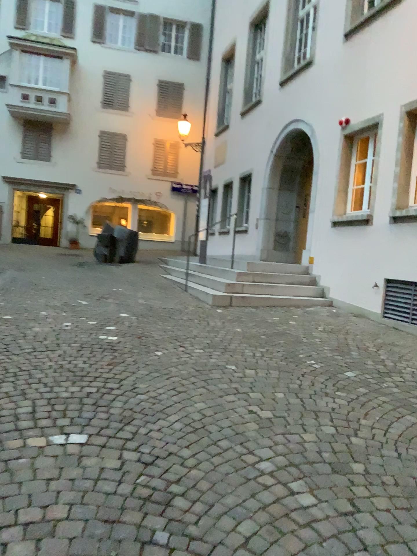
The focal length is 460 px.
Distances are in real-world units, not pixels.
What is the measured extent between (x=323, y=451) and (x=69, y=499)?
4.71 feet

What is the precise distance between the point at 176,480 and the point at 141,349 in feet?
7.03

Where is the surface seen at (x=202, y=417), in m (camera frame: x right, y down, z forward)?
(-0.04, 0.96, 3.03)

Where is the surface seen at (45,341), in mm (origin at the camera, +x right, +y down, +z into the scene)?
(-1530, 652, 4332)

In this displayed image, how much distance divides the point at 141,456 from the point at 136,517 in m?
0.51

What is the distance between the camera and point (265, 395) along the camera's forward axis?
136 inches

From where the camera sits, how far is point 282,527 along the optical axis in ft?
6.59

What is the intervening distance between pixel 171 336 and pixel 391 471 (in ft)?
9.06

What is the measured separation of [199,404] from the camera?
10.6 ft

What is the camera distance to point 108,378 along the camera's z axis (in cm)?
358

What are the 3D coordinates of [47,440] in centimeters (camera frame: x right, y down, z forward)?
(-88, 93, 253)

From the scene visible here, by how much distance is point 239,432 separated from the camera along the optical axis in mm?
2854

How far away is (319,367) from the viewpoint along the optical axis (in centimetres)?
421

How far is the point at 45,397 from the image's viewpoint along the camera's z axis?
3096 millimetres

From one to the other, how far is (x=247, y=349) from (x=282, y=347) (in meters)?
0.40

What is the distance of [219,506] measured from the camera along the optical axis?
2.11 m

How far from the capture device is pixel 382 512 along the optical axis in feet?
7.09
